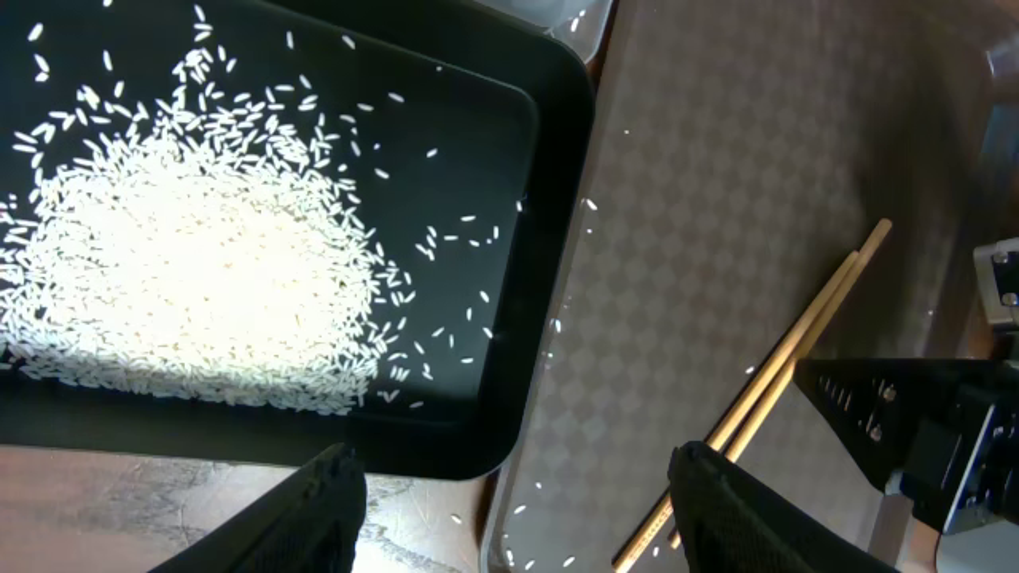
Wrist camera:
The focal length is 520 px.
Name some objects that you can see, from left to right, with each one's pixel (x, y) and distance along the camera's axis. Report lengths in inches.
- black baking tray: [494, 123], 9.5 in
- gray checkered mat: [741, 150], 11.2 in

